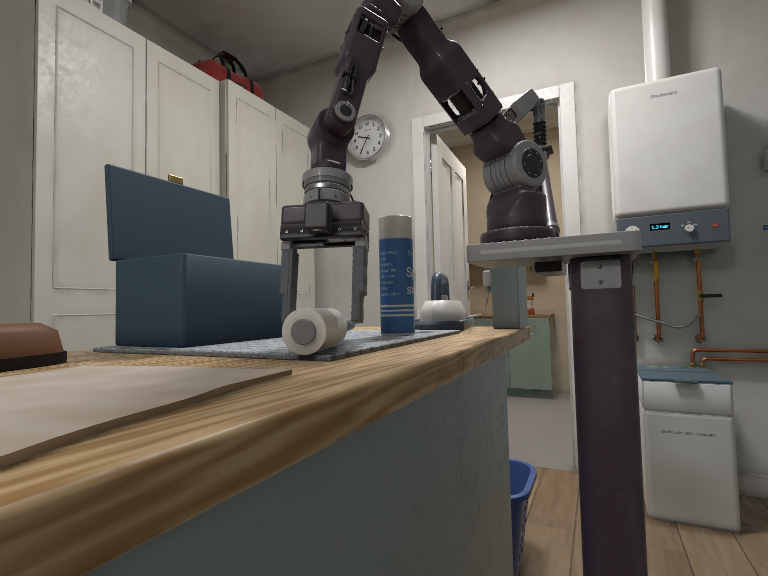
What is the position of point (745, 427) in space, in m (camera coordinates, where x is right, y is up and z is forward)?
(1.633, -0.630, 1.950)

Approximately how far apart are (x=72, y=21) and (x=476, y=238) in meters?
3.740

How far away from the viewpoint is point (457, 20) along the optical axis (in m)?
2.619

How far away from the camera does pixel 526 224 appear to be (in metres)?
0.719

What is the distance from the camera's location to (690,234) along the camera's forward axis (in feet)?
6.009

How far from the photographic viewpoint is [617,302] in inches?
25.86

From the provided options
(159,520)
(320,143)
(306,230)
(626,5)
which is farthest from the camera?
(626,5)

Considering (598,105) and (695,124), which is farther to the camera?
(598,105)

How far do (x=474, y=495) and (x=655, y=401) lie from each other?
1.308 meters

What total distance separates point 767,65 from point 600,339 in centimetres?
219.6

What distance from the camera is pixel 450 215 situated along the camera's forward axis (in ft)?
10.014

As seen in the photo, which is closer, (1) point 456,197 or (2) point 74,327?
(2) point 74,327

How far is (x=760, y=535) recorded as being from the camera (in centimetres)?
160.7

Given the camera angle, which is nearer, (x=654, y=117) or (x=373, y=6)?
(x=373, y=6)

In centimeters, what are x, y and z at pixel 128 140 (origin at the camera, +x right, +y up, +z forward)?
(-109.5, 63.2, 185.0)

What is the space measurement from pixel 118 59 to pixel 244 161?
0.711 metres

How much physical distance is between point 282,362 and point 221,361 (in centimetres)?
8.1

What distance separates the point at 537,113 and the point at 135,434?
1.249 metres

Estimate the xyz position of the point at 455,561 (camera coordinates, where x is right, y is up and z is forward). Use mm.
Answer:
(116, -444, 701)

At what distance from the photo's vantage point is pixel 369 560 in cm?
45.0

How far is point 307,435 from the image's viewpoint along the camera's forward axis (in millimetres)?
268

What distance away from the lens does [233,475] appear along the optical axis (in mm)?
213

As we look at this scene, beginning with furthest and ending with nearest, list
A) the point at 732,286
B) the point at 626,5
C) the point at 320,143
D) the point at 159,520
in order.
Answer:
1. the point at 626,5
2. the point at 732,286
3. the point at 320,143
4. the point at 159,520
